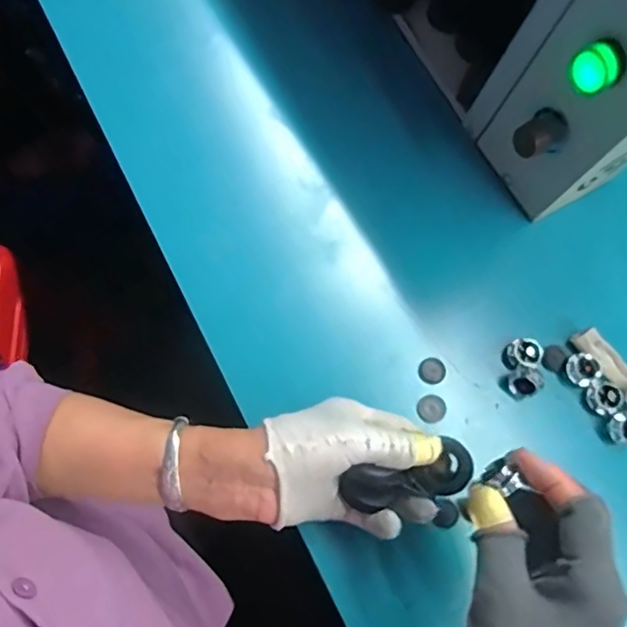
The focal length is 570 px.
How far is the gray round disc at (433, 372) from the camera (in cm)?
45.6
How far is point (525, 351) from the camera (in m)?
0.446
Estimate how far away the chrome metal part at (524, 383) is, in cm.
44.6
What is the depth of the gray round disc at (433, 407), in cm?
44.7
